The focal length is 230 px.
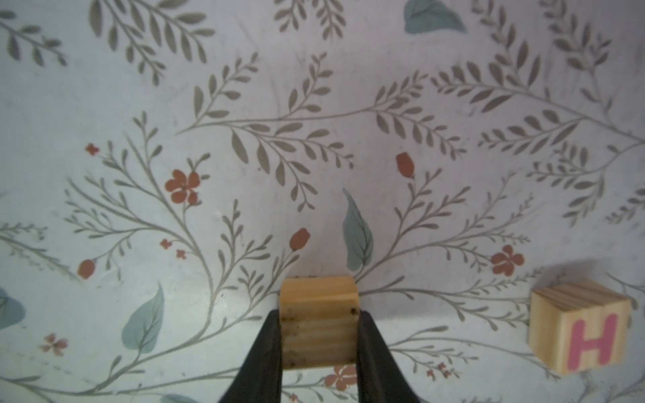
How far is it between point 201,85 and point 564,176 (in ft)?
0.48

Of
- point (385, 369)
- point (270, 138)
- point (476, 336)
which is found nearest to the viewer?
point (385, 369)

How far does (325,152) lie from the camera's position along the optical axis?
8.6cm

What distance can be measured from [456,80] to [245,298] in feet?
0.38

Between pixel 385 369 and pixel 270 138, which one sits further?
pixel 270 138

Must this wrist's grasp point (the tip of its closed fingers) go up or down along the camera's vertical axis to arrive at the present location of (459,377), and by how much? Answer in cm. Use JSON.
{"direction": "down", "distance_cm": 3.4}

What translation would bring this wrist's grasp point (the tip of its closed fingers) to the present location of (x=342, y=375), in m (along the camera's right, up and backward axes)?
(0.012, -0.030, -0.013)

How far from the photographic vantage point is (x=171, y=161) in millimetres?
83

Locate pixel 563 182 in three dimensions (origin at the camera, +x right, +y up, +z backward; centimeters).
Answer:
(10.2, 0.5, -9.4)

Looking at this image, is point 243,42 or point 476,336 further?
point 476,336

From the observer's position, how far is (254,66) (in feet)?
0.26

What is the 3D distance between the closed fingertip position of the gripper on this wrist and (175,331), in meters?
0.06

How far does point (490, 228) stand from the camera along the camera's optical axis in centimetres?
9.6

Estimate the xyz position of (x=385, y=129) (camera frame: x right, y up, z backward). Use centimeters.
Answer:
(2.5, 2.4, -8.5)

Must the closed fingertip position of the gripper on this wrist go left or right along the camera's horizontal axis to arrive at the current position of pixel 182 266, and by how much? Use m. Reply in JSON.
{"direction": "left", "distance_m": 0.055}

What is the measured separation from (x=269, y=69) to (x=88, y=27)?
59 millimetres

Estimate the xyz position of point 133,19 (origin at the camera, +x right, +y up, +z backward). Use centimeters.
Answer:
(-6.1, 5.4, -7.3)

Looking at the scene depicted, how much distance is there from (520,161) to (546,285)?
0.193 feet

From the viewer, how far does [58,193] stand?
0.271ft

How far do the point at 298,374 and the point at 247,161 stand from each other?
95 millimetres

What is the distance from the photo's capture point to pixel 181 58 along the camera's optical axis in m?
0.08

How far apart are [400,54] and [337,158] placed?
0.134 ft

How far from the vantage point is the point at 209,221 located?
8.8 cm

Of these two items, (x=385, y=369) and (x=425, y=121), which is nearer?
(x=385, y=369)

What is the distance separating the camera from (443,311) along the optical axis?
103mm

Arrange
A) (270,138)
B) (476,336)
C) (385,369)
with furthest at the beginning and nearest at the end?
(476,336) → (270,138) → (385,369)

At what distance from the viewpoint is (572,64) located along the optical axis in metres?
0.09
